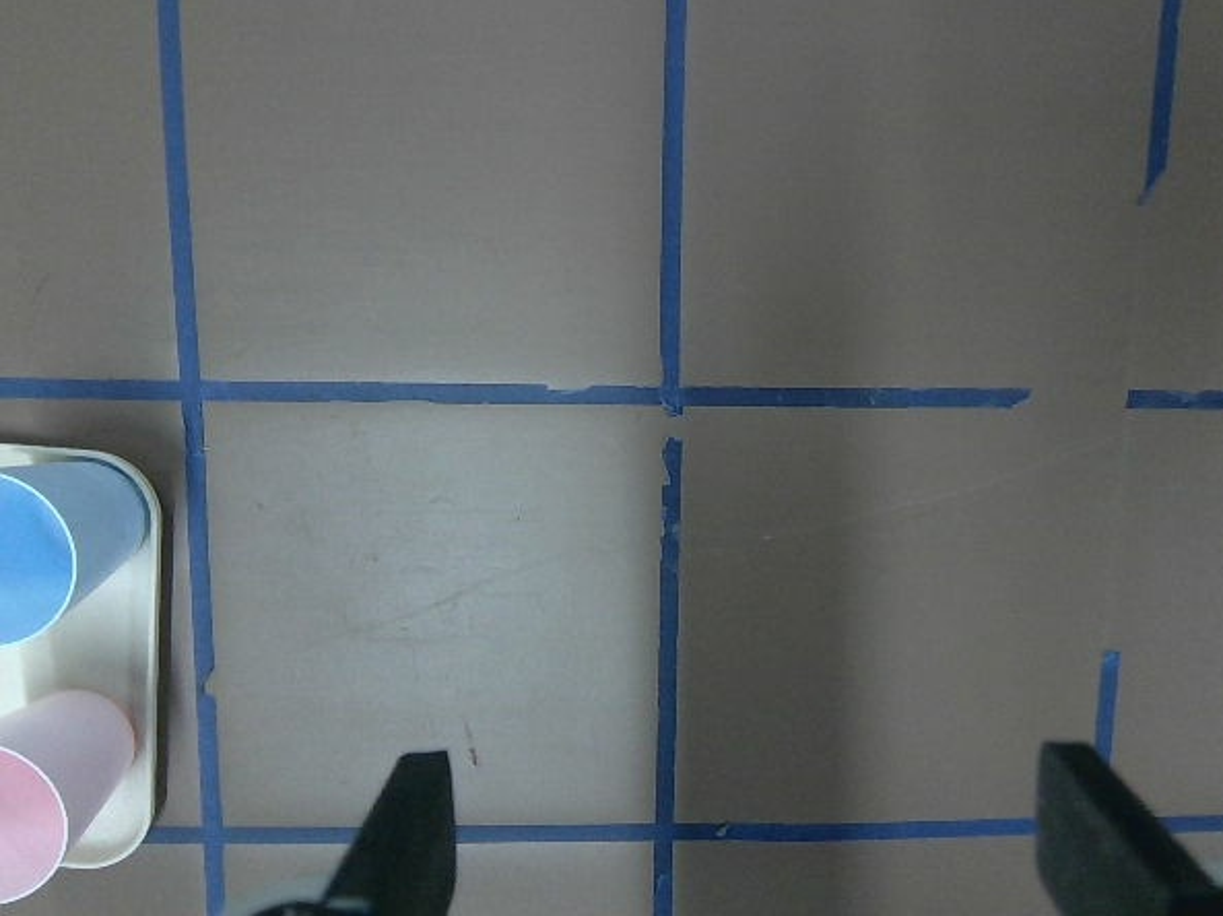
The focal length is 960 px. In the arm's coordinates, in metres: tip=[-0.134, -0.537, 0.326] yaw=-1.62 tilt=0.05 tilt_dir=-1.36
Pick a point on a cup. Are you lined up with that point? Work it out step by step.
Cup: at (67, 745)
Where the gripper would land: (661, 472)
Gap right in the image ≈ -0.279 m
Gap up in the image ≈ -0.111 m
Image right, in the arm's axes = (cos(yaw), sin(yaw)) = (cos(-1.62), sin(-1.62)) = (-0.049, -0.999)
Image up, in the arm's axes = (-sin(yaw), cos(yaw)) = (0.999, -0.049)
Move = gap right × image right + gap up × image up = -0.279 × (-0.049, -0.999) + (-0.111) × (0.999, -0.049) = (-0.097, 0.284) m
Goal = tip + move = (-0.134, -0.537) + (-0.097, 0.284) = (-0.231, -0.253) m
Length of the move = √((-0.097)² + 0.284²) = 0.300 m
Lined up (within 0.02 m)? 0.300 ≥ 0.02, so no
